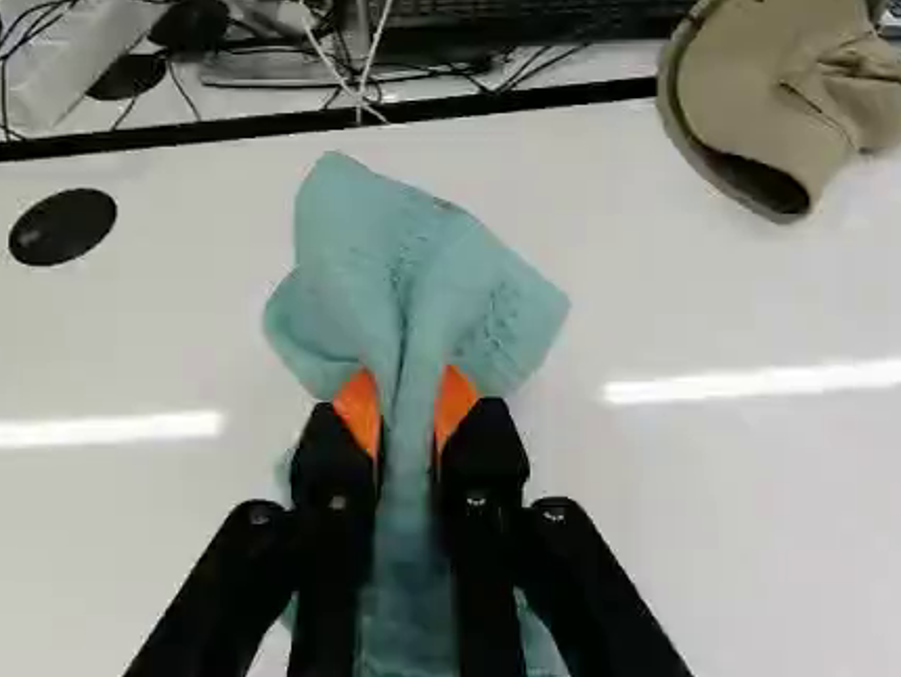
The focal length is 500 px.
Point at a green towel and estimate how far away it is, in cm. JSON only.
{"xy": [399, 290], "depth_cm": 15.8}
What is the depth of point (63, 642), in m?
0.250
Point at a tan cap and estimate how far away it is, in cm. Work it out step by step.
Position in the image: (782, 82)
Opposite edges: (676, 143), (881, 42)
Size in the image = sqrt((881 - 676)^2 + (143 - 42)^2) = 229 px
True size: about 21.6 cm
Depth = focal length * true size / size in the image = 500 * 21.6 / 229 = 47.2 cm
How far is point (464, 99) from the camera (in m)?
0.493
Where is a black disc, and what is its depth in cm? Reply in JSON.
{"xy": [70, 223], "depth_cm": 42.5}
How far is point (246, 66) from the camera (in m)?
0.536
